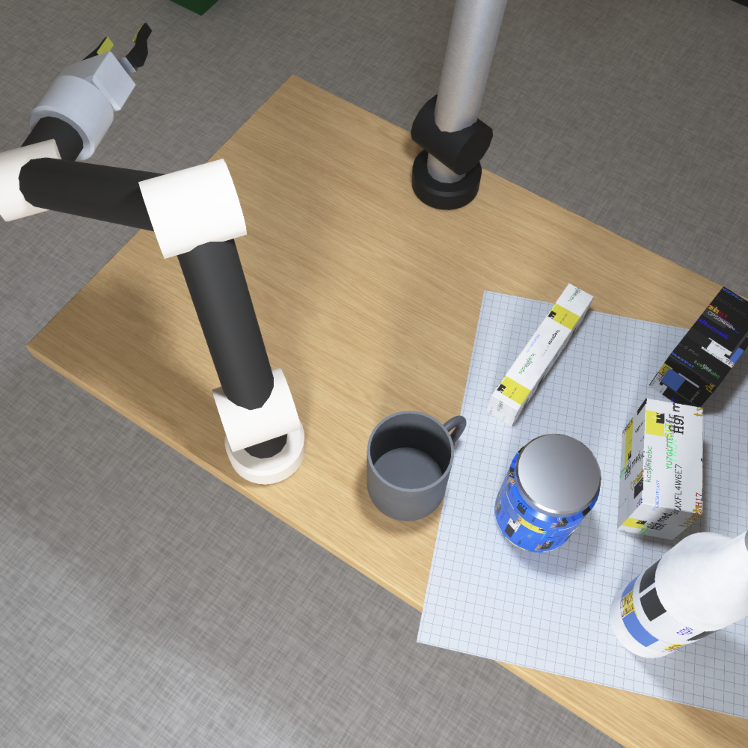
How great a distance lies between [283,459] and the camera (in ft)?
2.92

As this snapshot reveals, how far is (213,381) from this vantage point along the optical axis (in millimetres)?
971

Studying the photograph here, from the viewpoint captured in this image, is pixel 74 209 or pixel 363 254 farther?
pixel 363 254

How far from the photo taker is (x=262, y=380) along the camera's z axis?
2.599 ft

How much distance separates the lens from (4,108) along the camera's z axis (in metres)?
2.06

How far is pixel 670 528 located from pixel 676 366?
180 millimetres

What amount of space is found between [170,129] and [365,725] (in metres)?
1.45

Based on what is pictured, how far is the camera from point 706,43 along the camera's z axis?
7.185 ft

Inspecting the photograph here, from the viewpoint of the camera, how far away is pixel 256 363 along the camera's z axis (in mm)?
779

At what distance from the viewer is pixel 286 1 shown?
2251mm

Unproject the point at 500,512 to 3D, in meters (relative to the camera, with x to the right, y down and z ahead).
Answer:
(0.133, 0.145, 0.859)

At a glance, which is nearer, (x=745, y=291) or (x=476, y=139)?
(x=476, y=139)

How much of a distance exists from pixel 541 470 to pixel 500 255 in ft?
1.21

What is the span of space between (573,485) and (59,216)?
1.53 meters

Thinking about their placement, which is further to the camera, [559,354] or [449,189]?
[449,189]

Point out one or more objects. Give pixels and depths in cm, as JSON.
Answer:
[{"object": "box", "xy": [661, 470], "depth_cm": 82.6}]

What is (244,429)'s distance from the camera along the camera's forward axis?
2.644 ft

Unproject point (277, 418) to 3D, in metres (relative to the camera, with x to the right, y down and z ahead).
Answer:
(-0.095, 0.044, 0.812)
